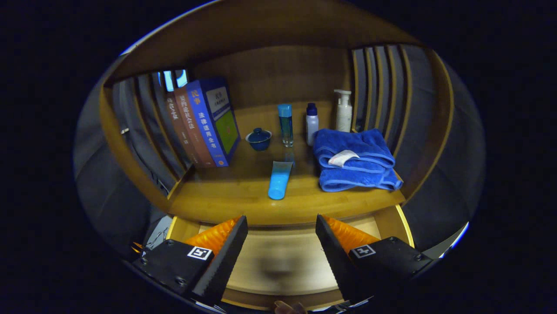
1. Compute the depth of the white pump bottle at (343,110) in camera coordinates. Report lengths in cm. Answer in JSON.
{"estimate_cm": 34.7}
2. how far away is the lidded blue cup at (259,138) from the camera in this shot
Report lengths in cm. Answer in JSON.
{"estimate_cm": 40.3}
3. Of the two, the folded towel at (354,162) and point (188,165), which one is farther back? Answer in JSON.
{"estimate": "point (188,165)"}
4. Point (291,101) vs point (375,118): is the first one farther from the camera? Answer in JSON.
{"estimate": true}
5. What depth does the camera see the tube at (279,179) at in cm? Answer in JSON.
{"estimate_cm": 31.0}
6. How far back from the lens is the wooden bench at (243,196) in cm? Answer in JSON.
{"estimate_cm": 28.8}
7. How far is point (326,172) to the white pump bottle at (343,110) in cm? Answer in JSON.
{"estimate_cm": 22.7}
8. Say which is more distant from the camera: point (326,172) or point (249,62). Answer in JSON.
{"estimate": "point (249,62)"}
